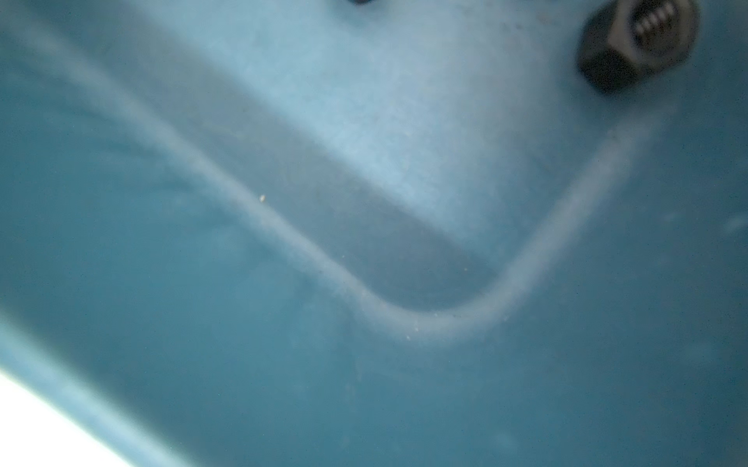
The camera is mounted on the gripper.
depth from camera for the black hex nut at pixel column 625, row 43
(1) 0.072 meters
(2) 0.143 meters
(1) 0.072 meters
